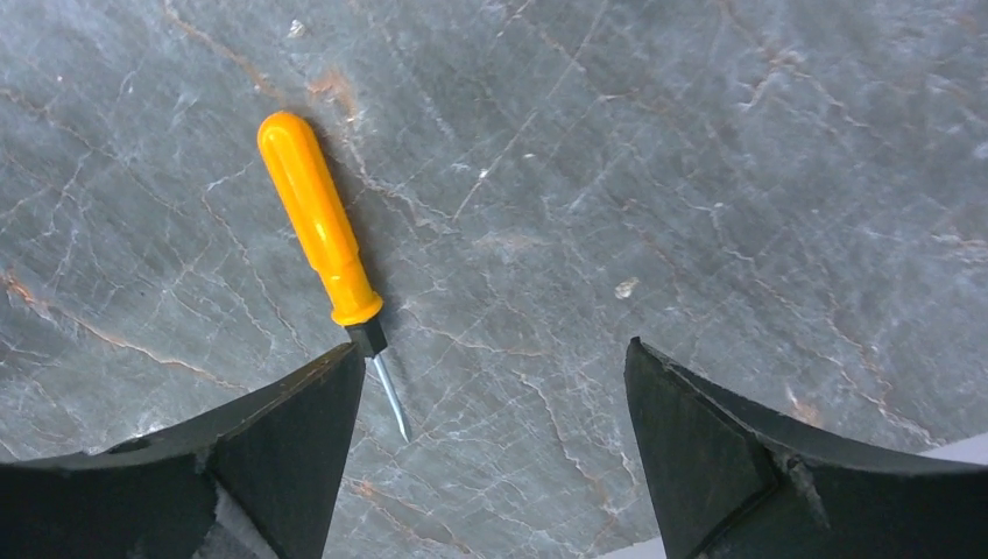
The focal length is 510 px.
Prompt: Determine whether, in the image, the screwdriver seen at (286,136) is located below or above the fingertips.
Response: Above.

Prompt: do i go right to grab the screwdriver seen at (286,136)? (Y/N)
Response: N.

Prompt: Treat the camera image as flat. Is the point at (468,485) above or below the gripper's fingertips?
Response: Below.

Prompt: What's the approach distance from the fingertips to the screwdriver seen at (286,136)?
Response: 5 centimetres.

